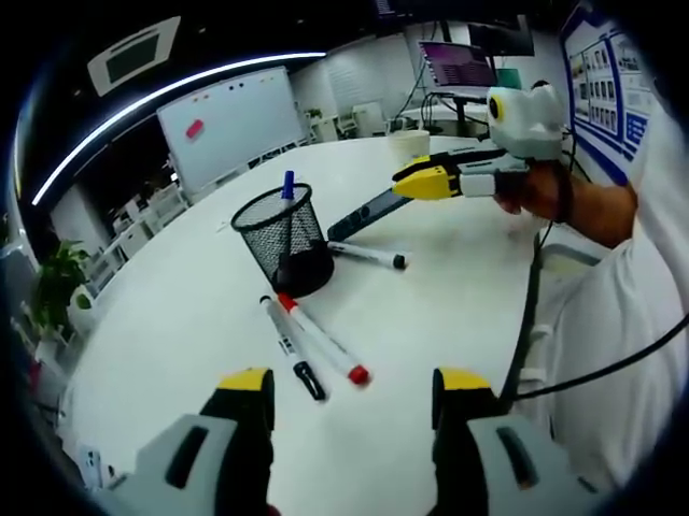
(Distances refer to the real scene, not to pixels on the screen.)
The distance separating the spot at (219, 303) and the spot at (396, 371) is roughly 0.245 metres.
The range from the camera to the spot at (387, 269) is 0.245 metres.
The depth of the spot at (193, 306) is 0.277 metres.
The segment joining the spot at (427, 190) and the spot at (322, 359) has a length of 0.174 metres.
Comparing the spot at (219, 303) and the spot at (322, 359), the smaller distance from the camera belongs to the spot at (322, 359).
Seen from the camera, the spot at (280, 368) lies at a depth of 0.179 metres.
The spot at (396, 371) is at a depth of 0.156 metres.
